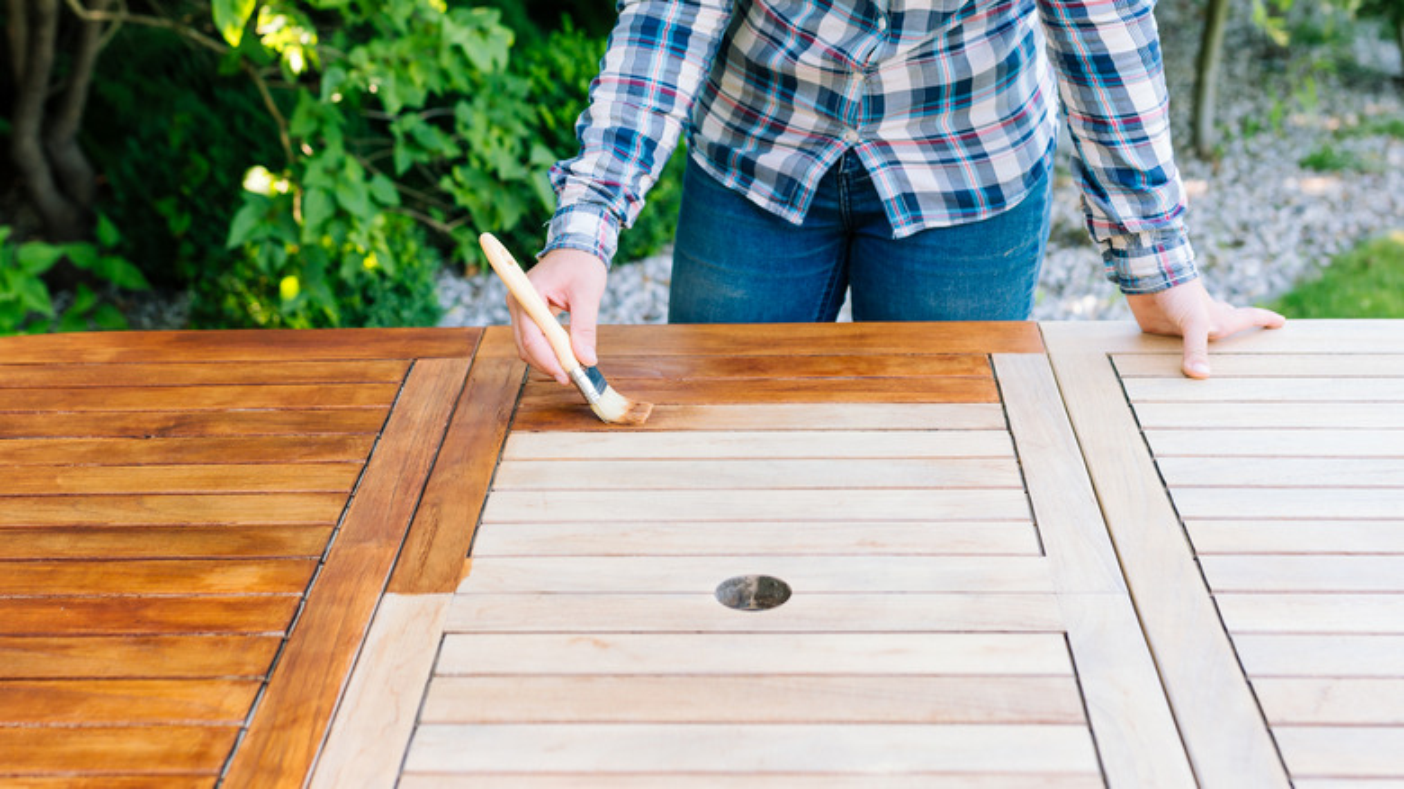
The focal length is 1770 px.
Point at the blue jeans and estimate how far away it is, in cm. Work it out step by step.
Position in the image: (848, 256)
Edge pixels: (675, 256), (1039, 260)
Apparent span = √((1039 - 675)² + (260 - 256)²) = 364 px
Physical span ≈ 38.3 cm
Distance = focal length · physical span / apparent span = 1770 · 38.3 / 364 = 186.2 cm
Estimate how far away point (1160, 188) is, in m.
1.65
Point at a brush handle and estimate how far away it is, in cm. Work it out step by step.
Position in the image: (530, 299)
Edge pixels: (483, 235), (576, 368)
Apparent span = √((576 - 483)² + (368 - 235)²) = 162 px
Physical span ≈ 14.0 cm
Distance = focal length · physical span / apparent span = 1770 · 14.0 / 162 = 153.0 cm
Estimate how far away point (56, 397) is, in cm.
165.5
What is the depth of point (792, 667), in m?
1.28
